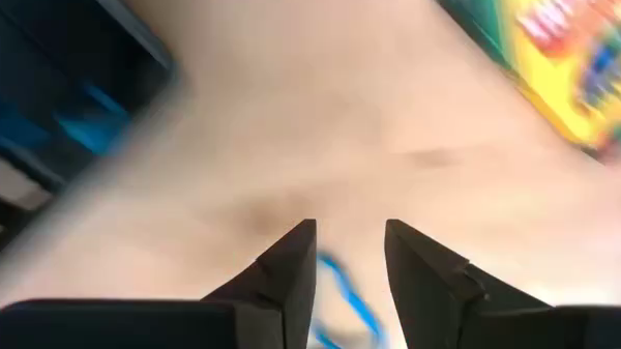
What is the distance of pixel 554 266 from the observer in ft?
0.613

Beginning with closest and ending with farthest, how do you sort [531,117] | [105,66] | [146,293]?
[105,66]
[531,117]
[146,293]

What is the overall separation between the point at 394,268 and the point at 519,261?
0.437 feet

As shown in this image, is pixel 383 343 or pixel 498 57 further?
pixel 383 343

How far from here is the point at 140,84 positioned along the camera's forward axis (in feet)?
0.465

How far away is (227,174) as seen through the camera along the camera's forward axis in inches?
6.35

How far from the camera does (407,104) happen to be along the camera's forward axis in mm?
152

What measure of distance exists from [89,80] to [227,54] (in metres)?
0.056

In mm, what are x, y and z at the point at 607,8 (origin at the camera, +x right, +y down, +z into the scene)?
(120, -67, 132)

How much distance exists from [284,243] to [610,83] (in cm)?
15.9

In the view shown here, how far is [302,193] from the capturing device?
0.544 ft

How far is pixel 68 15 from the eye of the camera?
0.128 m

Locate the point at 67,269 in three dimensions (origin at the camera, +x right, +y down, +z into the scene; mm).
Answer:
(-127, 50, 177)

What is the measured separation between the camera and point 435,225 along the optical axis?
0.175 metres

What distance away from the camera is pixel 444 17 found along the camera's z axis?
14.0 cm

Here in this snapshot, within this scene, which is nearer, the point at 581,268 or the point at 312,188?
the point at 312,188

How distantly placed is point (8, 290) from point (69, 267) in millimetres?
37

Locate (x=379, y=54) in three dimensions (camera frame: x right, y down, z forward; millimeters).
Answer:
(30, -52, 144)

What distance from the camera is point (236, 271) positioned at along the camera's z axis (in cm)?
18.1

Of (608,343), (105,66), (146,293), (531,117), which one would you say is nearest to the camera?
(608,343)

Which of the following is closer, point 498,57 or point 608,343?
point 608,343

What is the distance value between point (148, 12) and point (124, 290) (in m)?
0.141
